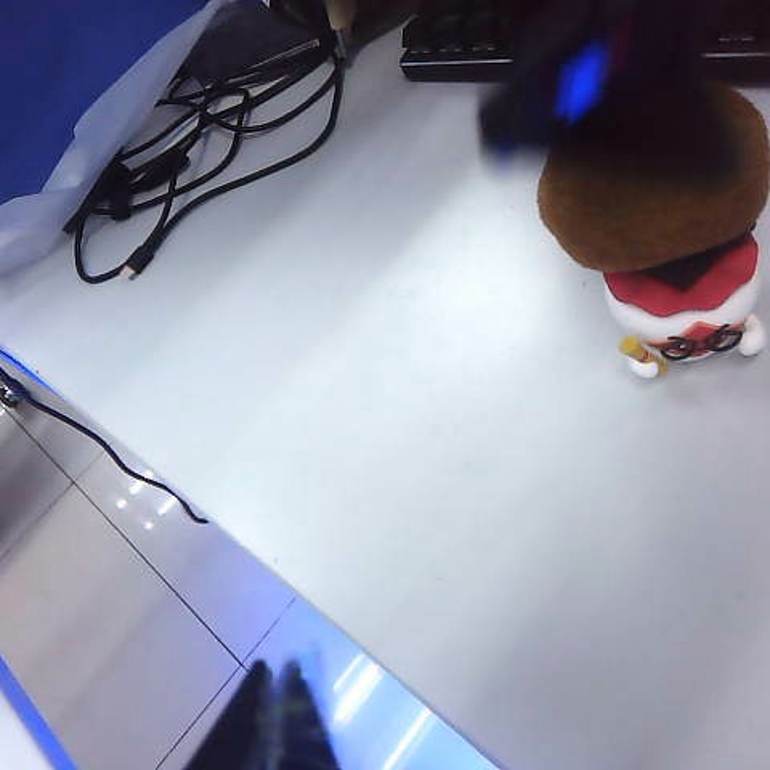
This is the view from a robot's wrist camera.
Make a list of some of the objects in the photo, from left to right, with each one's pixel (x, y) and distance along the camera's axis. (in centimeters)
- black cable: [140, 259]; 48.7 cm
- black cable: [183, 145]; 54.6 cm
- black cable: [292, 79]; 54.9 cm
- black cable: [310, 56]; 54.8 cm
- brown plush doll: [663, 194]; 22.7 cm

